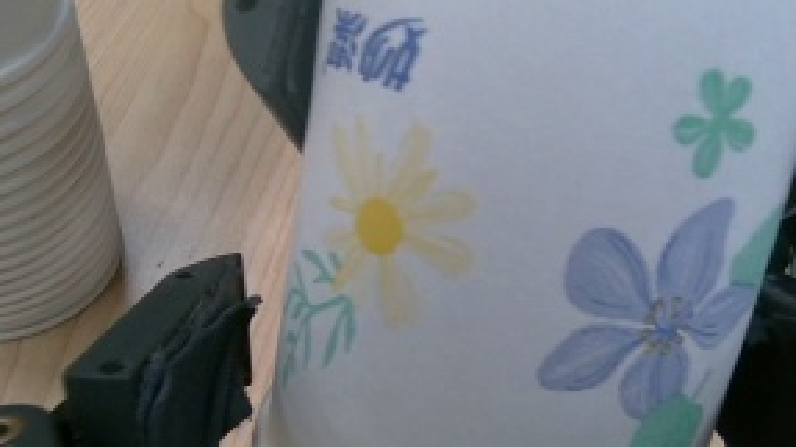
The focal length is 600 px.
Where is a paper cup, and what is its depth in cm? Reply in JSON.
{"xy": [564, 95], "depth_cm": 5.3}
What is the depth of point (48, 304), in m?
0.179
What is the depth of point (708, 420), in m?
0.072
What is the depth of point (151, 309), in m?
0.080
